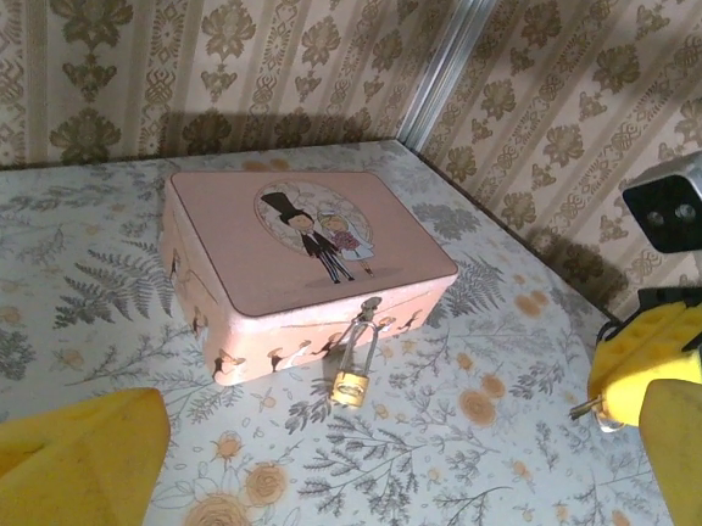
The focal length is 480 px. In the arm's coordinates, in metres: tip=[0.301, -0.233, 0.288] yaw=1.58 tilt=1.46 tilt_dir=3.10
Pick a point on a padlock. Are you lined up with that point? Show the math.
Padlock: pixel (352, 384)
Where the gripper would land, going straight down: below the image
Error right in the image ≈ 0.059 m
Error up in the image ≈ 0.212 m
Image right, in the arm's axes = (cos(yaw), sin(yaw)) = (cos(1.58), sin(1.58)) = (-0.009, 1.000)
Image up, in the arm's axes = (-sin(yaw), cos(yaw)) = (-1.000, -0.009)
Move = error right × image right + error up × image up = 0.059 × (-0.009, 1.000) + 0.212 × (-1.000, -0.009) = (-0.213, 0.057) m
New position = tip + move = (0.301, -0.233) + (-0.213, 0.057) = (0.088, -0.176) m
Distance to move = √((-0.213)² + 0.057²) = 0.220 m
Lined up (within 0.02 m)? 0.220 ≥ 0.02, so no
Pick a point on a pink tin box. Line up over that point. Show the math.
Pink tin box: pixel (294, 239)
Where the gripper would land, going straight down: below the image
Error right in the image ≈ -0.027 m
Error up in the image ≈ 0.290 m
Image right, in the arm's axes = (cos(yaw), sin(yaw)) = (cos(1.58), sin(1.58)) = (-0.009, 1.000)
Image up, in the arm's axes = (-sin(yaw), cos(yaw)) = (-1.000, -0.009)
Move = error right × image right + error up × image up = -0.027 × (-0.009, 1.000) + 0.290 × (-1.000, -0.009) = (-0.290, -0.030) m
New position = tip + move = (0.301, -0.233) + (-0.290, -0.030) = (0.011, -0.263) m
Distance to move = √((-0.290)² + (-0.030)²) = 0.292 m
Lined up before the move (within 0.02 m)? 0.292 ≥ 0.02, so no
